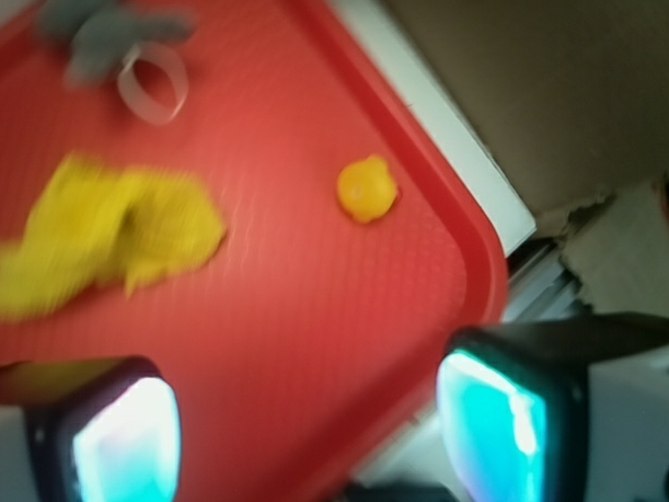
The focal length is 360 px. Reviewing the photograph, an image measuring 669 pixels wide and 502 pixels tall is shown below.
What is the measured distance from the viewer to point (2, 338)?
16.1cm

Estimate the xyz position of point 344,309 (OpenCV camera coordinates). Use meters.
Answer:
(0.006, 0.033, 0.203)

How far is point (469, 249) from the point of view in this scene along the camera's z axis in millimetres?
217

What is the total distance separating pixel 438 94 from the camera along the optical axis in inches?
9.29

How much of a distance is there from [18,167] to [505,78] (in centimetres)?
27.1

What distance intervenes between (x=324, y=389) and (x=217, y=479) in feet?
0.239

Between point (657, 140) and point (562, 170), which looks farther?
point (562, 170)

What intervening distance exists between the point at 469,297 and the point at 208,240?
15.2cm

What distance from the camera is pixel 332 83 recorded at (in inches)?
8.35

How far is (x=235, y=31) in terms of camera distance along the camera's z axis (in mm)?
201

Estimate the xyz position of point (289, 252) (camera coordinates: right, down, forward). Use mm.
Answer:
(-25, 1, 198)

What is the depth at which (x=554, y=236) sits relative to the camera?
0.777 ft

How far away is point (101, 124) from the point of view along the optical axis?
0.594ft

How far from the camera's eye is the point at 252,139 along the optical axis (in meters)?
0.199

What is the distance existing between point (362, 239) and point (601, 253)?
0.516ft

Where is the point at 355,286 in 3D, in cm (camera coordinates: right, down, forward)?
(1.2, 2.0, 20.5)

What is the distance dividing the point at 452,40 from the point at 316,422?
233mm

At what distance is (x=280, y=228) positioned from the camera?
198mm

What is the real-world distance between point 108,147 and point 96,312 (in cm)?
8.7
